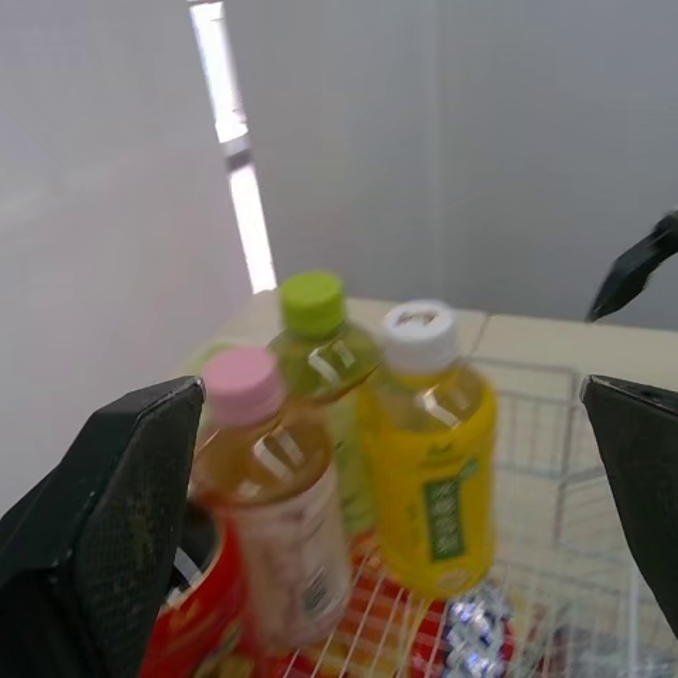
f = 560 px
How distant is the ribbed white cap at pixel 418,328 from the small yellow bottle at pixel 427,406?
Somewhere around 3.3 centimeters.

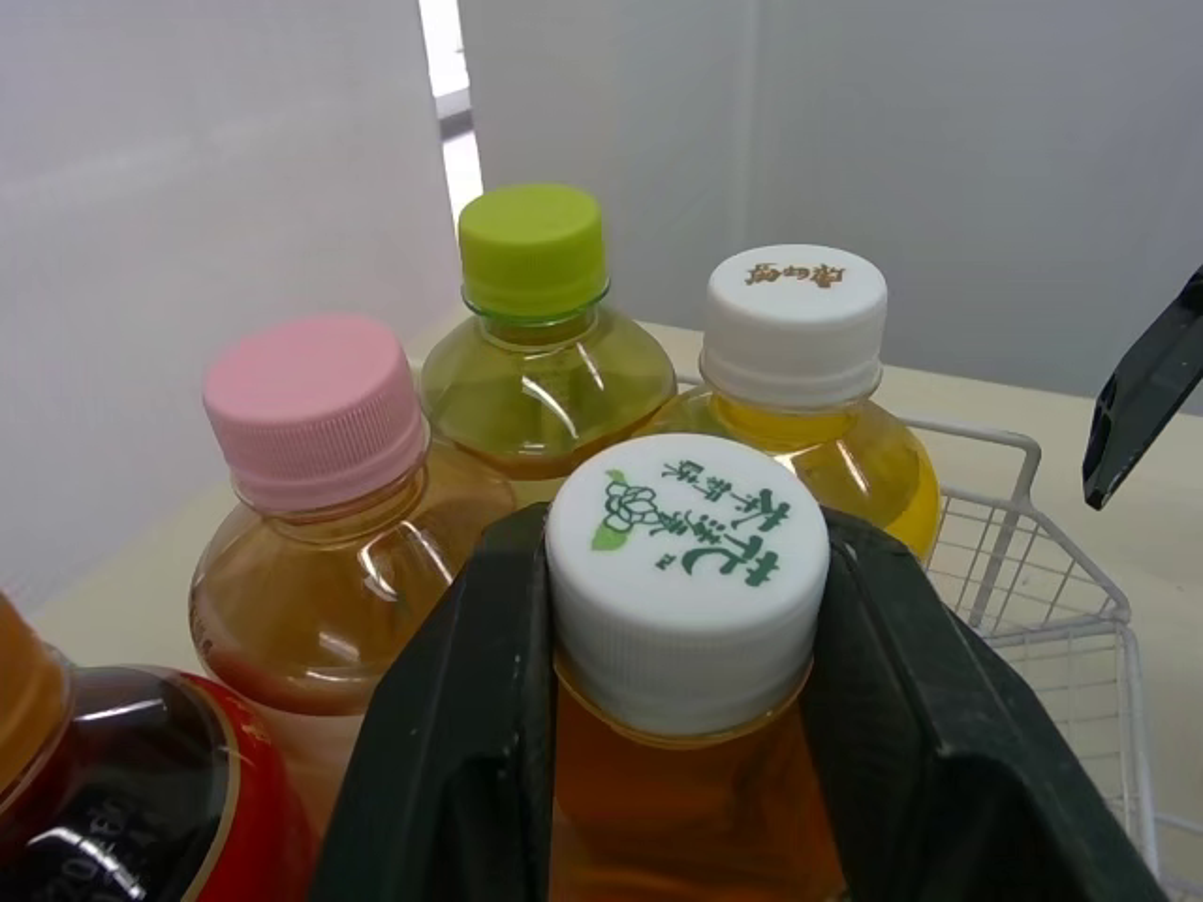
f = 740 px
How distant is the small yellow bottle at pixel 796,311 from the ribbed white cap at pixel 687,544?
Somewhere around 4.8 centimeters.

